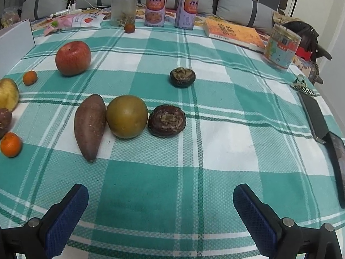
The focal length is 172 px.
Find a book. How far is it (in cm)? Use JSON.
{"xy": [233, 32], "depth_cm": 45.7}
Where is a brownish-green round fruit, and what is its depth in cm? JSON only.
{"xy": [127, 116], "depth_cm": 17.3}
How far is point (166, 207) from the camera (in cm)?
15.4
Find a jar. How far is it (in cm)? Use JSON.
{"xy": [123, 9], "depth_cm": 42.7}
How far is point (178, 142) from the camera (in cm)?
20.3
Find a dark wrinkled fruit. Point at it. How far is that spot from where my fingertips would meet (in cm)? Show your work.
Where the fingertips would meet: pixel (160, 182), depth: about 12.9 cm
Dark wrinkled fruit: pixel (167, 121), depth: about 19.5 cm
Ahead = object depth - fingertip depth = 19.5 - 12.9 = 6.6 cm
Right of the fingertips: about 0.8 cm
Down from the fingertips: about -5.3 cm
Straight-line distance = sqrt(ahead^2 + right^2 + down^2) = sqrt(6.6^2 + 0.8^2 + (-5.3)^2) = 8.5 cm
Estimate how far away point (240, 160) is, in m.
0.193
